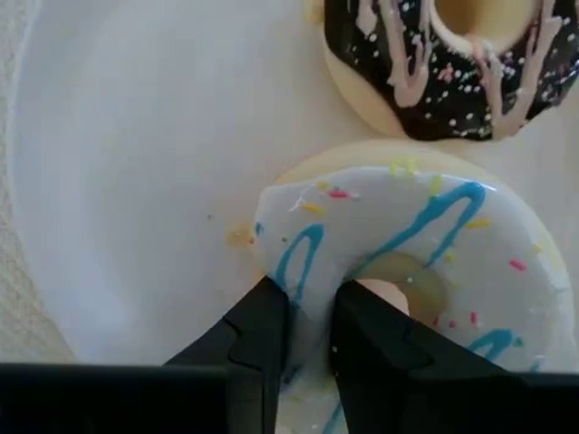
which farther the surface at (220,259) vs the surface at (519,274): the surface at (220,259)
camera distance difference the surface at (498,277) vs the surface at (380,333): 23 millimetres
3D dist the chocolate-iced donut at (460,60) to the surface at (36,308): 142 millimetres
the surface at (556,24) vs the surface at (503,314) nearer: the surface at (503,314)
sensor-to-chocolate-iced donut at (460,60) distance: 112 millimetres
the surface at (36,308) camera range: 111 millimetres
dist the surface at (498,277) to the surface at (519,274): 4 millimetres
